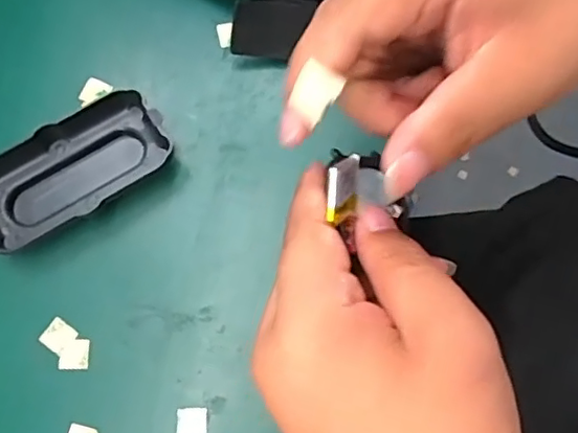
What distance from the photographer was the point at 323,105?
7.39 inches

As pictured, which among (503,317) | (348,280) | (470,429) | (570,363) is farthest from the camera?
(503,317)

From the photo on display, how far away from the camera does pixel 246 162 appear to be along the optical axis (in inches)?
14.17

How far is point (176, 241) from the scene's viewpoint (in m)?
0.35

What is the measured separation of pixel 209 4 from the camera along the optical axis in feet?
1.24

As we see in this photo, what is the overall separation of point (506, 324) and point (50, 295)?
0.26m

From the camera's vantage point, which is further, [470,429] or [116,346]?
[116,346]

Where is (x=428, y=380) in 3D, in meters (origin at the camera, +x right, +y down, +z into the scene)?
(0.042, 0.049, 0.183)

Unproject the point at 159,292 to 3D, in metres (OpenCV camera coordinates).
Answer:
(-0.072, 0.042, 0.344)

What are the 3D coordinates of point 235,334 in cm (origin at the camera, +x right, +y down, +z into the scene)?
(-3.0, 6.5, 33.8)

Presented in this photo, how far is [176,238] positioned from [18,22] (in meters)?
0.17

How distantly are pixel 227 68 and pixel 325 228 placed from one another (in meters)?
0.19

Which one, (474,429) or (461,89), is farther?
(461,89)

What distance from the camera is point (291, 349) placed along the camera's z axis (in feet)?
0.62

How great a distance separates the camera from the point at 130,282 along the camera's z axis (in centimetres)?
34.4

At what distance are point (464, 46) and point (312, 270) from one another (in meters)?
0.09

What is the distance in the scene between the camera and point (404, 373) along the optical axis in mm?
184

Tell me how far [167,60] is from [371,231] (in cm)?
20.8

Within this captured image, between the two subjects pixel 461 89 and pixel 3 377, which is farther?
pixel 3 377

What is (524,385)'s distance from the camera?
0.33 metres

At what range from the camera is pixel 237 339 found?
13.27 inches

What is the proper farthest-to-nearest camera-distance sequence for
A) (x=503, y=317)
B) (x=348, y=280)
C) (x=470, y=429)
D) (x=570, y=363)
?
(x=503, y=317) > (x=570, y=363) > (x=348, y=280) > (x=470, y=429)

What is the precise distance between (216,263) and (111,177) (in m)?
0.08
